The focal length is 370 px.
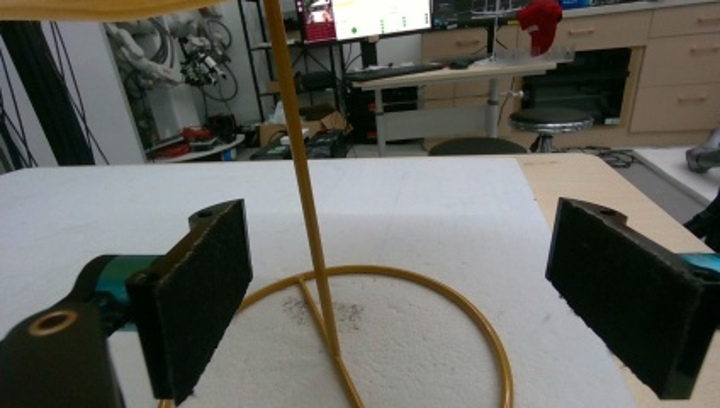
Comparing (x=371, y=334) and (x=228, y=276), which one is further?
(x=371, y=334)

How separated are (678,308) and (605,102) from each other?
279.8 cm

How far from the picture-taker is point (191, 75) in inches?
108.12

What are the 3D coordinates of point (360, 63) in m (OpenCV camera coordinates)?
(0.010, -1.161, 3.068)

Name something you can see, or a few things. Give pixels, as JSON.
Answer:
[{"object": "thin yellow wire stand", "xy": [321, 279]}]

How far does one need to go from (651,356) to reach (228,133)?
3334mm

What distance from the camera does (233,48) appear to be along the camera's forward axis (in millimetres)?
3202

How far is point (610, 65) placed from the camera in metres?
2.25

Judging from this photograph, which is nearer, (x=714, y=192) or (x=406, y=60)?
(x=714, y=192)

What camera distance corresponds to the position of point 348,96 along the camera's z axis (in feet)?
9.55

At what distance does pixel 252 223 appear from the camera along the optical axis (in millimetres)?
344

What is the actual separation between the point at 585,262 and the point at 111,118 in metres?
2.55

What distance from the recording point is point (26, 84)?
1201 millimetres

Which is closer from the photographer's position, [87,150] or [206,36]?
[87,150]

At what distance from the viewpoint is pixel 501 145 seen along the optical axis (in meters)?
1.25

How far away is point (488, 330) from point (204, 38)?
3353mm

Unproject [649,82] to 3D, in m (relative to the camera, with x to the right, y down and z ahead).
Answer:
(1.719, -0.717, 2.171)

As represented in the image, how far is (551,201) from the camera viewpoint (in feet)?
1.23
